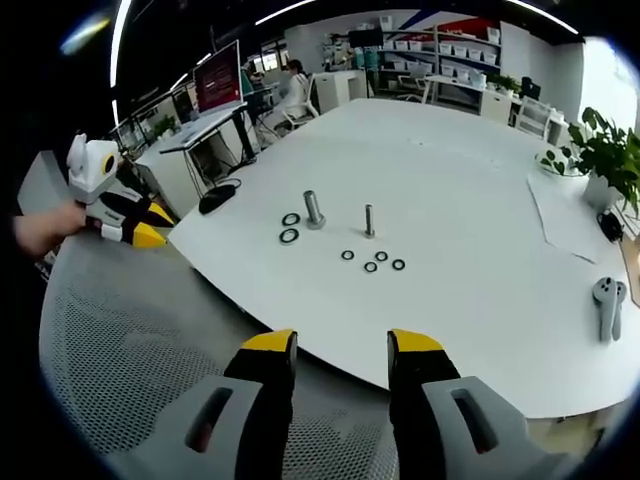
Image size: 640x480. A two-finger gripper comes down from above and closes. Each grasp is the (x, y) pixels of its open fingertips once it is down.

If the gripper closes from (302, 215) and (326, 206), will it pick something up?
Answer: Yes

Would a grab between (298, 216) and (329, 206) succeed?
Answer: Yes

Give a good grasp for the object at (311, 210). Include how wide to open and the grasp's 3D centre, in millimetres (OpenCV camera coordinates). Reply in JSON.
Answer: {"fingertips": [[296, 208], [330, 206]], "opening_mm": 59, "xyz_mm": [-34, -51, 342]}

